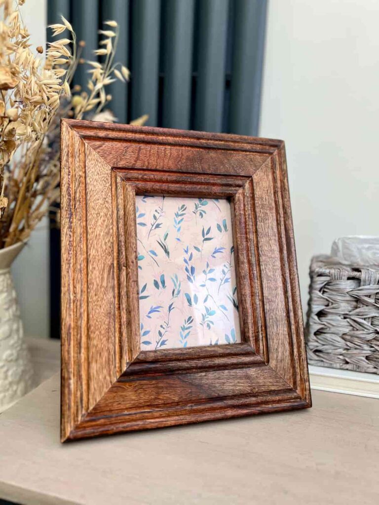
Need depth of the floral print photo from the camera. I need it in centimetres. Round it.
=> 60 centimetres
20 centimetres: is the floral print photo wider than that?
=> Nope
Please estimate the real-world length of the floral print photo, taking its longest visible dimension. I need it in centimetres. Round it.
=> 14 centimetres
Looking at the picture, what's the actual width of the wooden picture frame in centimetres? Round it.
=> 22 centimetres
